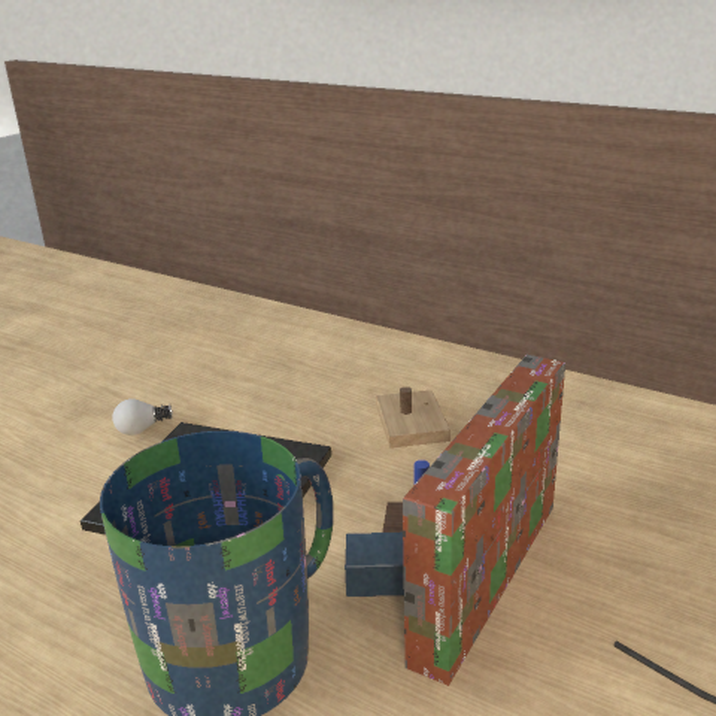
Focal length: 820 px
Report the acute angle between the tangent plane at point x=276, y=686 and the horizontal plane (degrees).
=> approximately 86 degrees
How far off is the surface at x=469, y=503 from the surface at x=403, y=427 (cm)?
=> approximately 24.5cm
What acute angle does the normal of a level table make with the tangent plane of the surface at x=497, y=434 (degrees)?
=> approximately 89 degrees
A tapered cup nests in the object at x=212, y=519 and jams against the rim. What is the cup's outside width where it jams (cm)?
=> approximately 9.4cm
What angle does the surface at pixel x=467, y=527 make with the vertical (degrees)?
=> approximately 0 degrees
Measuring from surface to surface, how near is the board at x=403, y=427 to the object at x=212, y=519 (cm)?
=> approximately 16.1cm
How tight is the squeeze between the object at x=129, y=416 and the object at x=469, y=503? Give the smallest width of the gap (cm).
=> approximately 28.0cm
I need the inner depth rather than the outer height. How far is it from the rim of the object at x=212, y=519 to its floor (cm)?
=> approximately 11.2cm
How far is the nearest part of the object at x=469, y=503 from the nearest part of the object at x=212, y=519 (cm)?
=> approximately 5.0cm
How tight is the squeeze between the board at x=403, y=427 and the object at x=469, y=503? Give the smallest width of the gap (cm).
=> approximately 8.7cm
